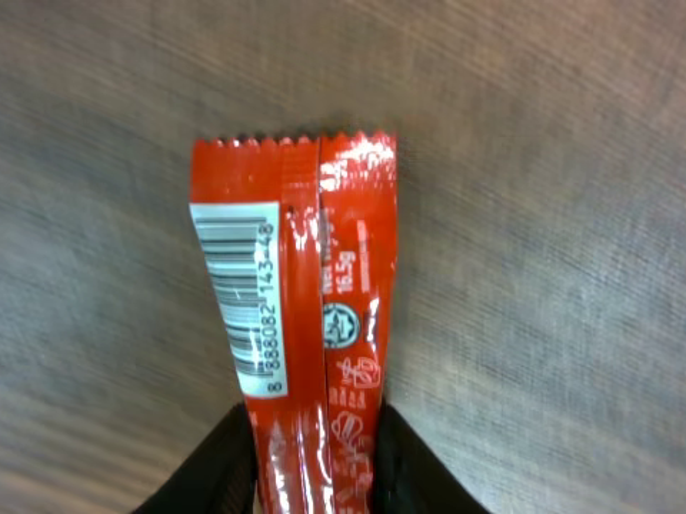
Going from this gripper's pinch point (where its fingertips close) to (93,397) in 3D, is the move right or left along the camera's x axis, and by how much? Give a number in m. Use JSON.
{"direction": "left", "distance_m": 0.045}

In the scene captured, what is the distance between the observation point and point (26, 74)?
0.235 ft

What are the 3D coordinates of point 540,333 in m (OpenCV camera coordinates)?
(0.038, 0.015, 0.091)

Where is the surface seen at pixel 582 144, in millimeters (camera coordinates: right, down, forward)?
(40, -19, 79)

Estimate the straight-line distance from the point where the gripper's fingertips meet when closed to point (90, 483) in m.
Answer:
0.05

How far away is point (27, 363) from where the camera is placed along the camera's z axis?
89mm

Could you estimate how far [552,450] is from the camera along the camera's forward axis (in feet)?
0.33

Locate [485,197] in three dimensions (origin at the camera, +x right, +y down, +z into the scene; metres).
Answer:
(0.024, -0.010, 0.081)

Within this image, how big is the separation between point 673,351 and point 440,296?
0.05 m

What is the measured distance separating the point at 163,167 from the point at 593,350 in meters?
0.09

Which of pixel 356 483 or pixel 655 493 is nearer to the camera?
pixel 356 483

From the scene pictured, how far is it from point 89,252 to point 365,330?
0.05 metres

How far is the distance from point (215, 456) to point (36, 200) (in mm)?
54

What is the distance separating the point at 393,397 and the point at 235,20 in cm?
7.4

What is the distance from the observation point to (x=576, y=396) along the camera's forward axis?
0.314 feet

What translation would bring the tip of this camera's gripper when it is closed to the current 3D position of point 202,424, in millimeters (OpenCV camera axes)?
(-23, 1, 1)

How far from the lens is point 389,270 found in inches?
3.00

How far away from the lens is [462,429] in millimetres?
98

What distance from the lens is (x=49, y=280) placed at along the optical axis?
83mm

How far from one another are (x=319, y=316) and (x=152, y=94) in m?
0.04

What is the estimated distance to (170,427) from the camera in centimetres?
9.5

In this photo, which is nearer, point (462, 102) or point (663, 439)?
point (462, 102)

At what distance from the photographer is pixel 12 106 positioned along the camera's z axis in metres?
0.07
